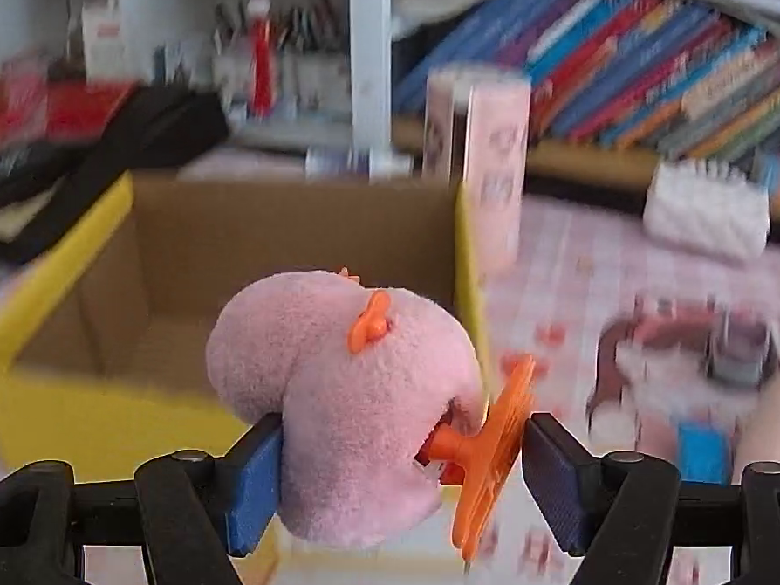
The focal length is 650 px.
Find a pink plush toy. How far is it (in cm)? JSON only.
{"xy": [339, 390], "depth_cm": 12.2}
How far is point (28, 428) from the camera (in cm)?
25.6
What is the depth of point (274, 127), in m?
0.838
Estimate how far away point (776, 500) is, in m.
0.075
